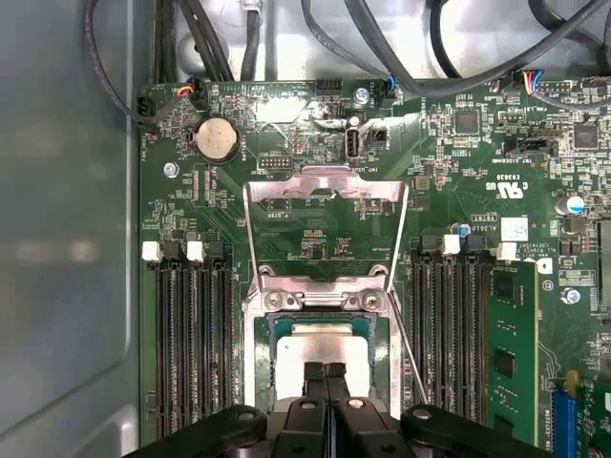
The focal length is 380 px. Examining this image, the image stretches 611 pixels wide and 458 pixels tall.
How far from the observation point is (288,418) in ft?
0.340

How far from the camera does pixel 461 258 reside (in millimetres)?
177

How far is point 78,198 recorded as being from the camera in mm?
144

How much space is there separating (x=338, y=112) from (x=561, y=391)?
0.565ft

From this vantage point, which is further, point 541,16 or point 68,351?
point 541,16

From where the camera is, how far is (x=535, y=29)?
198 millimetres

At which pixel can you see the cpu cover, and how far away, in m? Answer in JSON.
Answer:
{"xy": [325, 183], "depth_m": 0.174}

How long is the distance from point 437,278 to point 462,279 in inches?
0.46

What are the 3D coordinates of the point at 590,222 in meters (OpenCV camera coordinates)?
(0.140, -0.005, 0.183)

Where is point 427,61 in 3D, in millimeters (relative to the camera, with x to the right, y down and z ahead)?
(65, -91, 198)

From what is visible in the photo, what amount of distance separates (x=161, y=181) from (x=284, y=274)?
0.076 metres

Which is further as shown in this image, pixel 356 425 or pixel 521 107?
pixel 521 107

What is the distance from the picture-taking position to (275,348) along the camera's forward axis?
17.3cm

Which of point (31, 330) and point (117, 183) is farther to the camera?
point (117, 183)

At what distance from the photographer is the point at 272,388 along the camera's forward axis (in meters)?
0.179

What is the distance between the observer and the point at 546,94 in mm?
185

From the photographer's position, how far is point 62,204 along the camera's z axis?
0.134 meters

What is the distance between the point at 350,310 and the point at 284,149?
8.5cm
